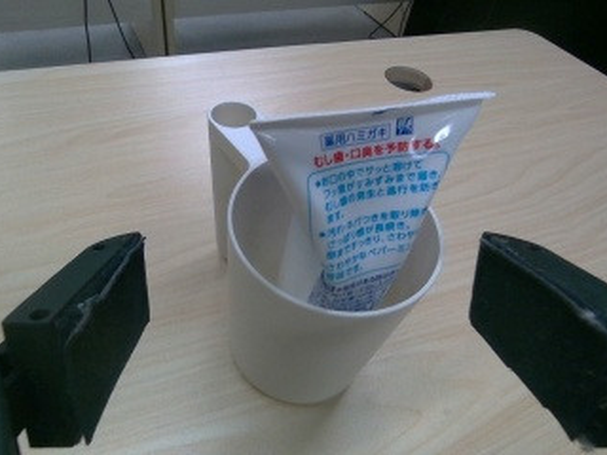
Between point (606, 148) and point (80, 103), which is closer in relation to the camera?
point (80, 103)

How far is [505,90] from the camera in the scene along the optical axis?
43.9 cm

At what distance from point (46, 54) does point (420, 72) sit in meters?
1.297

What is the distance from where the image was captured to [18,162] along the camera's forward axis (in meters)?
0.266

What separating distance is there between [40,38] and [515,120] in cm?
139.9

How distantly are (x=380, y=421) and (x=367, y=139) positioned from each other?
0.149 meters

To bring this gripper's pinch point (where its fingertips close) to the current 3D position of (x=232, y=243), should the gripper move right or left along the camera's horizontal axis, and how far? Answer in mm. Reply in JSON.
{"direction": "left", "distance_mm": 23}

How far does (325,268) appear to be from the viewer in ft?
0.367

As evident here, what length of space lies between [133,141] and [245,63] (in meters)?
0.155

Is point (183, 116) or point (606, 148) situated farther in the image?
point (606, 148)

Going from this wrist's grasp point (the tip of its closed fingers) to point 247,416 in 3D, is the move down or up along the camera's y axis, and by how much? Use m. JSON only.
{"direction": "down", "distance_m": 0.080}

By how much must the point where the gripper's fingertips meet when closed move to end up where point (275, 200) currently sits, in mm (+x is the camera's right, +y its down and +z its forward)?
(-12, -19, 54)

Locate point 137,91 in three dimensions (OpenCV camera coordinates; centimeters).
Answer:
(-14.2, -11.6, 34.0)

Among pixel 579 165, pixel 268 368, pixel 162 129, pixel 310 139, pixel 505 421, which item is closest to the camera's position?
pixel 310 139

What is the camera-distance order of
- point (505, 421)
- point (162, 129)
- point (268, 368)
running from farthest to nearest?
1. point (162, 129)
2. point (505, 421)
3. point (268, 368)

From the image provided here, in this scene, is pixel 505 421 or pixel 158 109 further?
pixel 158 109

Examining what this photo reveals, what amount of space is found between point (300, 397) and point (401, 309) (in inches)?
3.31

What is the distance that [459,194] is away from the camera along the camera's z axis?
317 mm

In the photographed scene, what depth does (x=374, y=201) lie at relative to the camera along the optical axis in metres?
0.112

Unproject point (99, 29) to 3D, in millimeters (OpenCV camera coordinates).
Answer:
(-647, -630, 1250)

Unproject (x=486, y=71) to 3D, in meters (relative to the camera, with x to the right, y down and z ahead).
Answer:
(0.197, -0.170, 0.462)

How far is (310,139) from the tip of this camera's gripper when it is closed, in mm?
32

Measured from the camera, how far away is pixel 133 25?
4.262 feet

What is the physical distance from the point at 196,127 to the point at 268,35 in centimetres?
154.2

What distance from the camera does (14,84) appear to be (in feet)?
1.051

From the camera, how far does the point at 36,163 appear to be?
0.268m

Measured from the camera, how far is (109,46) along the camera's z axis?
1295 mm
